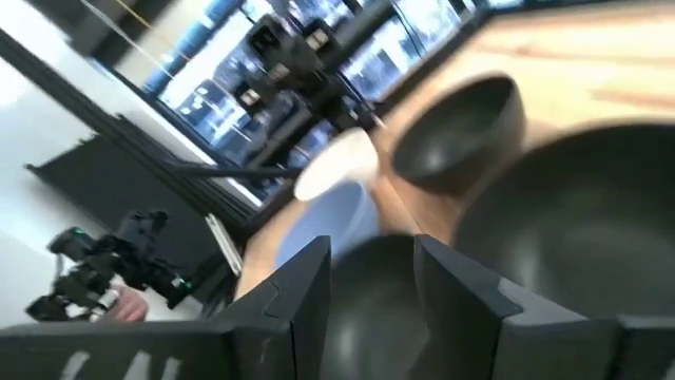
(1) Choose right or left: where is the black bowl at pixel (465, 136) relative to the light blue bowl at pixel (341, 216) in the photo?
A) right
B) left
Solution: A) right
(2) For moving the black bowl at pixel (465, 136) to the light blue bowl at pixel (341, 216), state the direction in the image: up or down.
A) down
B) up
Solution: A) down
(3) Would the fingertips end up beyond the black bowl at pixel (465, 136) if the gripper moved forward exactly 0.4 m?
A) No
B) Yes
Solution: B) Yes
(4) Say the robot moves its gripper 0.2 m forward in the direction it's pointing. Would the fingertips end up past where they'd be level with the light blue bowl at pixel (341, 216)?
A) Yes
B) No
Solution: B) No
